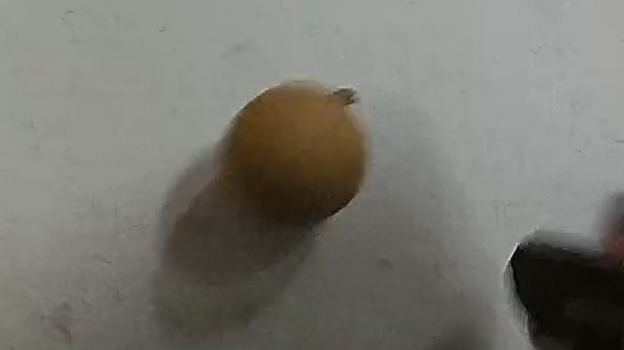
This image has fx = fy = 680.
Give me the width of the round brown fruit @ column 298, row 151, please.
Answer: 2.5 centimeters
I want to know how far the round brown fruit @ column 298, row 151 is from the camera.
Answer: 11.1 centimeters
